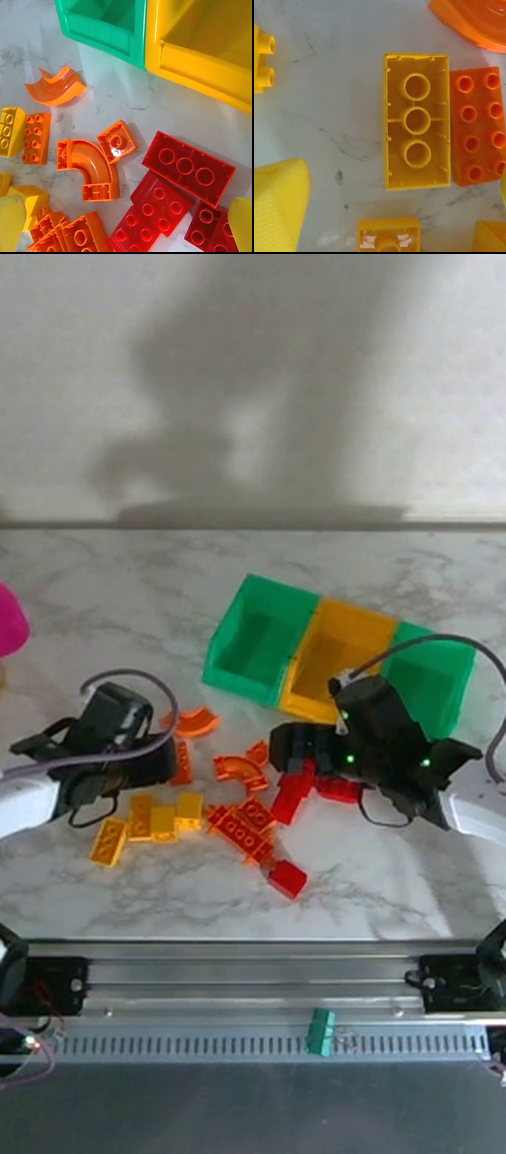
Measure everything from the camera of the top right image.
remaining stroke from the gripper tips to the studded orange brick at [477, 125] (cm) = 4.5
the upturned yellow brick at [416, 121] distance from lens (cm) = 12.9
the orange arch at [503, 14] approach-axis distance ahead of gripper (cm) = 7.8
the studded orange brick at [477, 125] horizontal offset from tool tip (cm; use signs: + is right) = 3.8
